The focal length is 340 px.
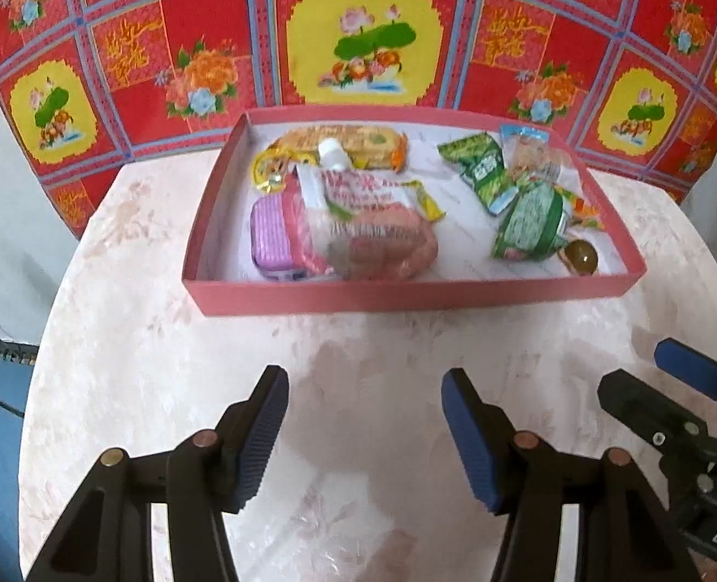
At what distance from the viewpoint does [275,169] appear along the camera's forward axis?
0.676 ft

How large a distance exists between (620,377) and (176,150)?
34.9 cm

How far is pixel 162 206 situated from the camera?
21.3cm

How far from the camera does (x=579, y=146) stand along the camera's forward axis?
270 millimetres

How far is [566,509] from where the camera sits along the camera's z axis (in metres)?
0.116

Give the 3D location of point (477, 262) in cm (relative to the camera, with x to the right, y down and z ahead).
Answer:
(7.3, -1.7, 19.5)

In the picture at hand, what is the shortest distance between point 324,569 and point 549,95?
0.370 metres

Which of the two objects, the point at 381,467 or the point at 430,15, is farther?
the point at 430,15

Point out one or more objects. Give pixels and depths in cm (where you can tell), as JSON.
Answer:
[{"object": "orange packet", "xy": [344, 142]}, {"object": "round brown sweet", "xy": [582, 257], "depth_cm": 18.8}, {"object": "pouch", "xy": [366, 221], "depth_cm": 15.4}, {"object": "green packets", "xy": [529, 215], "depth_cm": 17.5}, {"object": "desk", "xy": [159, 351], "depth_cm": 15.4}, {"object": "pink tray", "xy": [409, 292], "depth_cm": 15.6}]

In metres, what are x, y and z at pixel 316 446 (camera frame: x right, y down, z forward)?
(-0.019, 0.069, 0.135)

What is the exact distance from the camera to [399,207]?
16.8 centimetres

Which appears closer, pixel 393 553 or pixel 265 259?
pixel 393 553

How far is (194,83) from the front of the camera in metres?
0.201

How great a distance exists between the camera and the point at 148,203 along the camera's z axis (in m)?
0.213

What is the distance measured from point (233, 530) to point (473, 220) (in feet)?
0.748

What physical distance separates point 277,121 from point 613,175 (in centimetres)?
36.0

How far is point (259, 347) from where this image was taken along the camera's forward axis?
16.0 cm

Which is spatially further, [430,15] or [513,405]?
[430,15]
